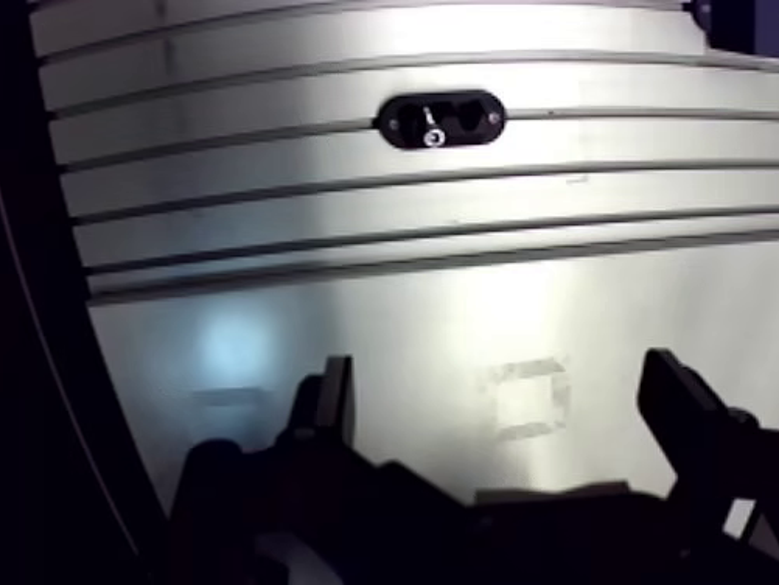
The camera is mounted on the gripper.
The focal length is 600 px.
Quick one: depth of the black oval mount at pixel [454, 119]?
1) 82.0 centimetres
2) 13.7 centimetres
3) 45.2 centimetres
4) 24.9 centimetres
3
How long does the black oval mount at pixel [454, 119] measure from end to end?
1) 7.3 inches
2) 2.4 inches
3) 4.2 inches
3
